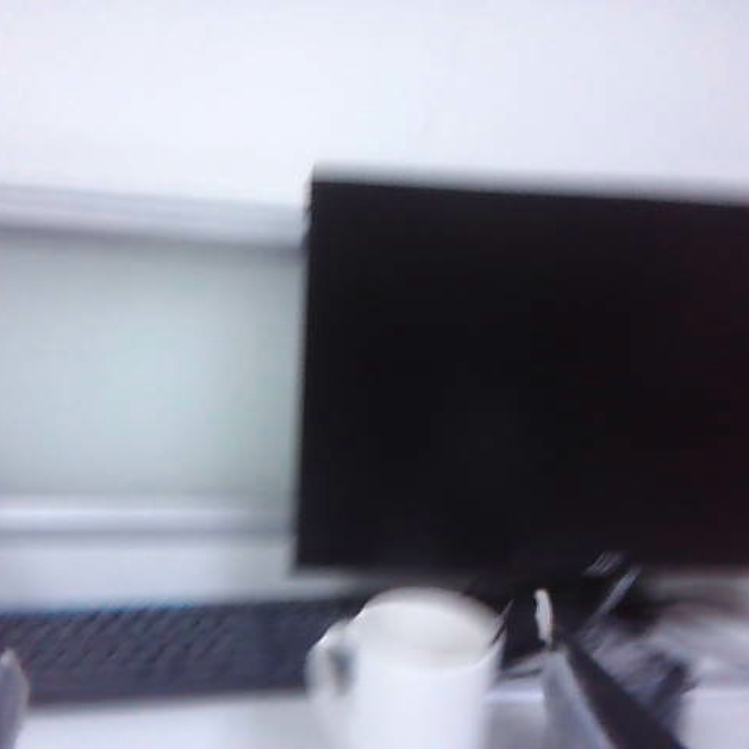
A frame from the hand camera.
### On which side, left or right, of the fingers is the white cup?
right

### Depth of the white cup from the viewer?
14.9 inches

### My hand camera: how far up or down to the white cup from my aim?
9.5 inches down

